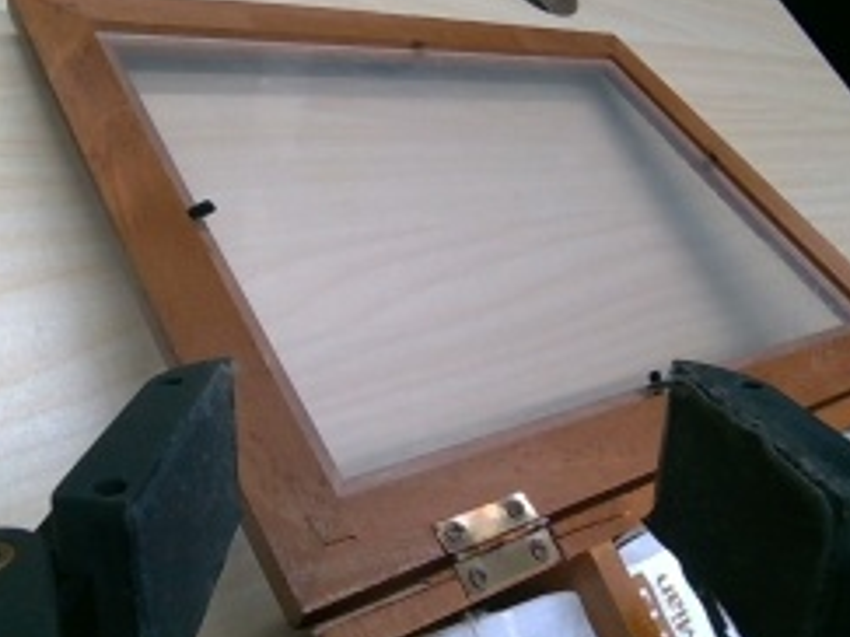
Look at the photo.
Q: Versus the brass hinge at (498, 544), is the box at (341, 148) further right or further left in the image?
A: Left
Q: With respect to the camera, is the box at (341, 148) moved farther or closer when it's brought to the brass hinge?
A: Closer
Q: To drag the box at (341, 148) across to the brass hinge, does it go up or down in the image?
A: Down
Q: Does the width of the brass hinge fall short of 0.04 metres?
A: Yes
